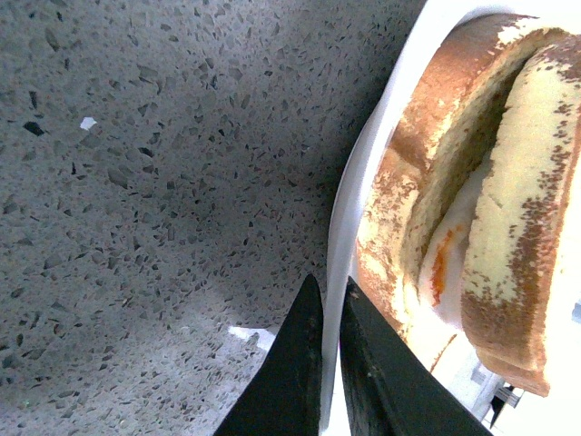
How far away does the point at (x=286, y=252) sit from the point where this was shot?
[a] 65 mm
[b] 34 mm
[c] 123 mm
[c] 123 mm

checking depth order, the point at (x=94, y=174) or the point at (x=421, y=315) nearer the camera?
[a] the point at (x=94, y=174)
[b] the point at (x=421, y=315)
[a] the point at (x=94, y=174)

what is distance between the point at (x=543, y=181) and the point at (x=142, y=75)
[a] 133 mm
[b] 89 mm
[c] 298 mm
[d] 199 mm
[b] 89 mm

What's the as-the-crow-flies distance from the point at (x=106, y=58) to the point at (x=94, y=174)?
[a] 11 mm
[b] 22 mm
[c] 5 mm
[b] 22 mm

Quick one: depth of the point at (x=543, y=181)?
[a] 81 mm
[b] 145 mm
[a] 81 mm

